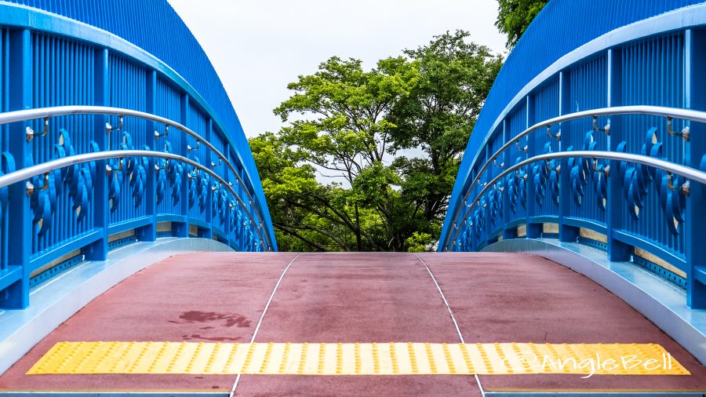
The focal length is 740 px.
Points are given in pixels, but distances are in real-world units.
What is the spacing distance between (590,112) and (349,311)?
2177mm

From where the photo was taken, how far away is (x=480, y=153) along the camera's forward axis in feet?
40.2

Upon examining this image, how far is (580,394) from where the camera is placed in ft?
10.3

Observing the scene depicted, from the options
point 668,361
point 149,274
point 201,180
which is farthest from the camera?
point 201,180

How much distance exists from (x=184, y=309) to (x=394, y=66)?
22.6 meters

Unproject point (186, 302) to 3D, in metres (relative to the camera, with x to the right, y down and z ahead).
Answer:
(-1.03, 0.64, 4.54)

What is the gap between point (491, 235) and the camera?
1040 centimetres

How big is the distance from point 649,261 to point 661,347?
110cm

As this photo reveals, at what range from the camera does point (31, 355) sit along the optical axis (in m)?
3.56

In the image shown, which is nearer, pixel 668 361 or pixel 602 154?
pixel 668 361

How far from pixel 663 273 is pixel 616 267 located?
462mm

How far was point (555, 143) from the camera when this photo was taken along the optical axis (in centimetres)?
737

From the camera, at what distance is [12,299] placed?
3721 mm

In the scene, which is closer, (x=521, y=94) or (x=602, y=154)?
(x=602, y=154)

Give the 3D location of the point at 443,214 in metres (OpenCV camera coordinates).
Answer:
(3.23, 0.57, 26.22)

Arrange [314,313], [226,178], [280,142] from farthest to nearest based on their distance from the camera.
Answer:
[280,142], [226,178], [314,313]

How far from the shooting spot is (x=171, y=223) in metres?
7.73

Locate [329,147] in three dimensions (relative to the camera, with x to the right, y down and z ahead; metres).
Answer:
(-0.80, -1.69, 24.48)

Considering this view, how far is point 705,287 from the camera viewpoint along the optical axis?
3734mm

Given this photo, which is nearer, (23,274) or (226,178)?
(23,274)

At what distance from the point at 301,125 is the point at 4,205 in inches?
859

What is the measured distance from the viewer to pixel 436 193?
2455cm

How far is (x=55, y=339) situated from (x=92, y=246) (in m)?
1.31
